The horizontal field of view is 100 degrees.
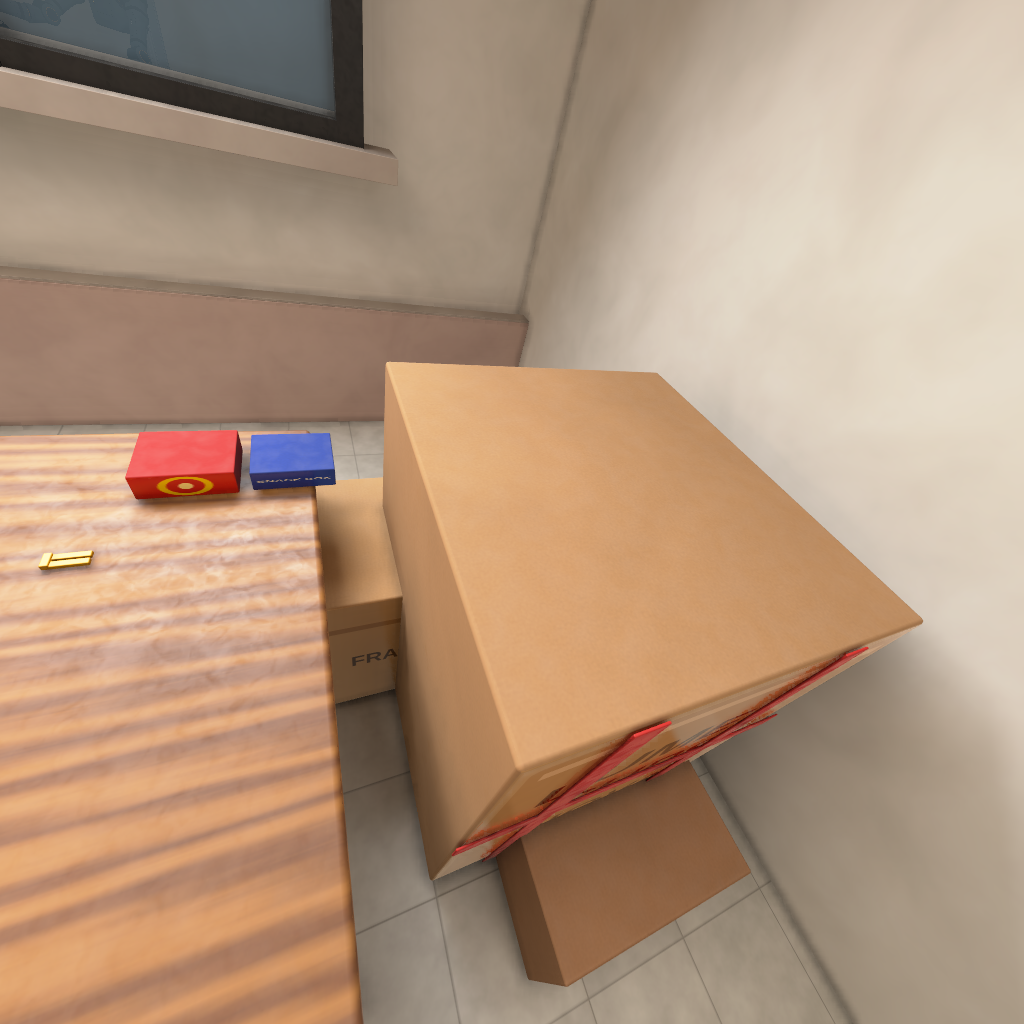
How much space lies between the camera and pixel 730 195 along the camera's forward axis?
3.916ft

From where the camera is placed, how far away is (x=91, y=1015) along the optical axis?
0.43 metres

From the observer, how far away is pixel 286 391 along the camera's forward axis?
215.3 centimetres

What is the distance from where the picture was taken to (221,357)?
1.94m

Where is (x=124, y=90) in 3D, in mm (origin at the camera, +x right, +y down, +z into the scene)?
(-1154, -1255, 1277)

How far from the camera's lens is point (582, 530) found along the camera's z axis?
70.9cm

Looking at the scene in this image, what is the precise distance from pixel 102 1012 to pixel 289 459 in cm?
82.7

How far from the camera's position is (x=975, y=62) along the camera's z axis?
75.0 centimetres

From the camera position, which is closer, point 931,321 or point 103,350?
point 931,321

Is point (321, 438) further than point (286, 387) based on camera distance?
No

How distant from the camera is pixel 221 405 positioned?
6.864ft

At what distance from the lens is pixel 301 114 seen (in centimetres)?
143.7

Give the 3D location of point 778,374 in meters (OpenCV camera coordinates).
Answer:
(0.695, -0.359, 1.120)

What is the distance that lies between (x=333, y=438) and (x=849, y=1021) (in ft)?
8.99

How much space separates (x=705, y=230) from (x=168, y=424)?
240.1 centimetres

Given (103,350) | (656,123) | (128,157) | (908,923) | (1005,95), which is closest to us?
(1005,95)

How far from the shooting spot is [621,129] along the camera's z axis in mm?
1556

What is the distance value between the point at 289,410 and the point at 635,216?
182.0 centimetres

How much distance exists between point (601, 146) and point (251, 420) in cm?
200.3

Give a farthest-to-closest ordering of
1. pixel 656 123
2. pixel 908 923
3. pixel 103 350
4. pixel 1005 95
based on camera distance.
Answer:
pixel 103 350 → pixel 656 123 → pixel 908 923 → pixel 1005 95

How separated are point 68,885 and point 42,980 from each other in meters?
0.08

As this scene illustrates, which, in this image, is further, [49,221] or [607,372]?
[49,221]

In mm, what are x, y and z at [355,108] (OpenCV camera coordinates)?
(-537, -1384, 1471)
